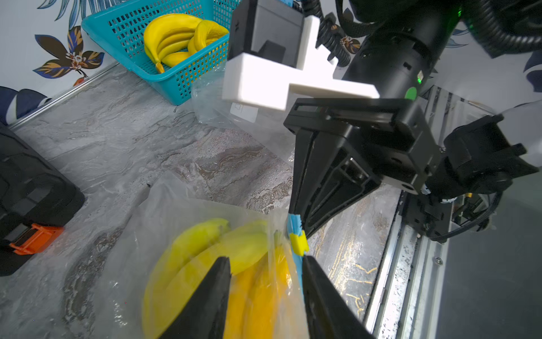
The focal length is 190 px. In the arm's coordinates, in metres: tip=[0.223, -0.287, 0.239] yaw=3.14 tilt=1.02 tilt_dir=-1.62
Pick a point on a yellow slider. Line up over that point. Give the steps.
Yellow slider: pixel (298, 242)
Where the gripper would land: (257, 278)
Offset right in the image ≈ 0.023 m
Offset up in the image ≈ 0.015 m
Image right, in the arm's axes = (cos(yaw), sin(yaw)) = (cos(3.14), sin(3.14)) = (-1.000, 0.002)
Image up, in the arm's axes = (-sin(yaw), cos(yaw)) = (-0.002, -1.000)
Move = offset right * image right + offset up * image up = 0.023 * (-1.000, 0.002) + 0.015 * (-0.002, -1.000) = (-0.023, -0.015) m
Goal = tip + move = (0.223, -0.287) + (-0.023, -0.015) = (0.200, -0.302) m
Distance to move = sqrt((-0.023)^2 + (-0.015)^2) = 0.027 m
Lined up before moving (within 0.02 m)? 0.027 >= 0.02, so no
